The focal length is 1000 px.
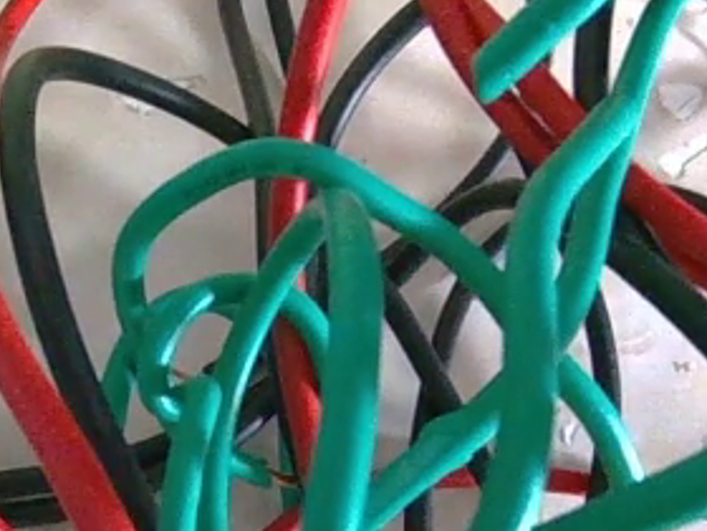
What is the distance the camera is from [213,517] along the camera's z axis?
76mm

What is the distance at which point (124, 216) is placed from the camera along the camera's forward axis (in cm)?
12.6

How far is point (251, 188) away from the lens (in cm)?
13.4

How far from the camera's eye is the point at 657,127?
16.0 cm

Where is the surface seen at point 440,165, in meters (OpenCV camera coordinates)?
(0.012, -0.014, 0.145)

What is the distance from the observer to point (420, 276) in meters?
0.14

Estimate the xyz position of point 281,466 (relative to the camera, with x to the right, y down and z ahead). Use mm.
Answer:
(-8, 23, 112)

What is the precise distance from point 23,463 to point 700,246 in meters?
0.07

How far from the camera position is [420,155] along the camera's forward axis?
144mm

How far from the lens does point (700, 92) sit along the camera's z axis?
0.17 meters

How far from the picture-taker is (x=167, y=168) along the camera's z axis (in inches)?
5.16

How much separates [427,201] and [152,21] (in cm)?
4.5

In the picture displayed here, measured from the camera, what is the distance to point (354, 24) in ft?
0.49

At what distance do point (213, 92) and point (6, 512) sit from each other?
63mm

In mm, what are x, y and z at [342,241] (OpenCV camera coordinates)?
(-1, -1, 65)
